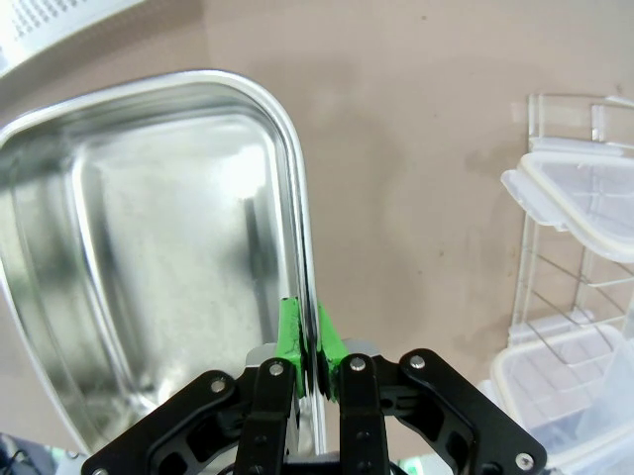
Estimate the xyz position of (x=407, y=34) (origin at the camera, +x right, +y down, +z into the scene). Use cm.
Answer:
(7.1, -17.4, 25.7)

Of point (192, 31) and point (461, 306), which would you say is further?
point (461, 306)

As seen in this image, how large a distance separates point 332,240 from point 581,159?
26.1cm

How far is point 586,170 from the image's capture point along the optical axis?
292mm

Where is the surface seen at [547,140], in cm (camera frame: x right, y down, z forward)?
(21.3, -9.8, 28.2)

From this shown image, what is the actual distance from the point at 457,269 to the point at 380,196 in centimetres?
10.1

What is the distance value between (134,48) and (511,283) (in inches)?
16.49

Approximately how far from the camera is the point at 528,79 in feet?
0.875

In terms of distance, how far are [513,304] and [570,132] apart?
184mm

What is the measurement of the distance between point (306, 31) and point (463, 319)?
30.0 centimetres

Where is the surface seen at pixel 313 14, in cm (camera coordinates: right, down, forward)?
(-0.6, -18.7, 25.1)

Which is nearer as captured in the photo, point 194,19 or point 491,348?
point 194,19

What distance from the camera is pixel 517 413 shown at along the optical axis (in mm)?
260

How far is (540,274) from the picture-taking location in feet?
1.057

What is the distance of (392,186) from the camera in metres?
0.294

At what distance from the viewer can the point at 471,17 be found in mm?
251

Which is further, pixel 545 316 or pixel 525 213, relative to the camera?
pixel 545 316

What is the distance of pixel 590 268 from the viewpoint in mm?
323

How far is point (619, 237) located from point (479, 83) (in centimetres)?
17.8

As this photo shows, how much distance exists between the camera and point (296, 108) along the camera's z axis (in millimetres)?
274

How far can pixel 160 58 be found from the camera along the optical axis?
25.8 cm
